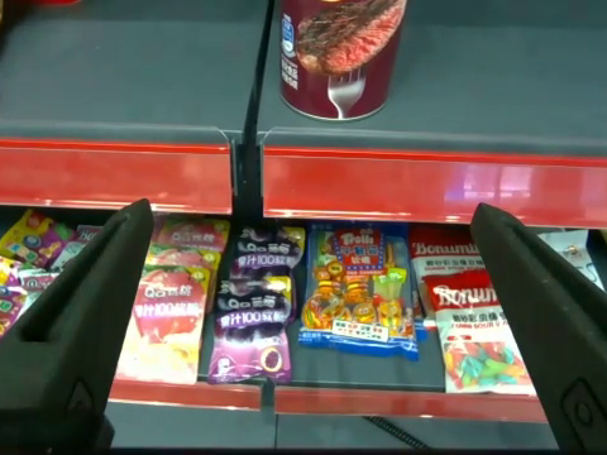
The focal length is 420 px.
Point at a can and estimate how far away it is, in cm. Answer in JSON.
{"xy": [339, 32], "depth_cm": 20.2}
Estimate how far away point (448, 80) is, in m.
0.267
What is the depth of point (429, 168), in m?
0.228
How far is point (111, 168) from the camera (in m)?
0.244
